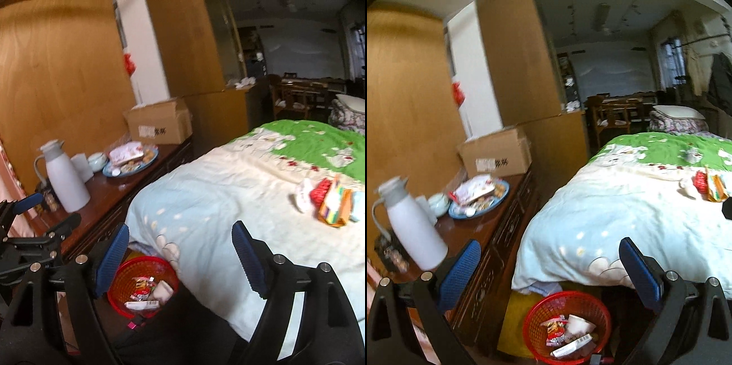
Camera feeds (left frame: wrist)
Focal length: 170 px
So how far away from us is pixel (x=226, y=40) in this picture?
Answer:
99.9 cm.
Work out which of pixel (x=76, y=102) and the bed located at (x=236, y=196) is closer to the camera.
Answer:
The bed located at (x=236, y=196).
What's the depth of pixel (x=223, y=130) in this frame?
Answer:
109.8 cm.
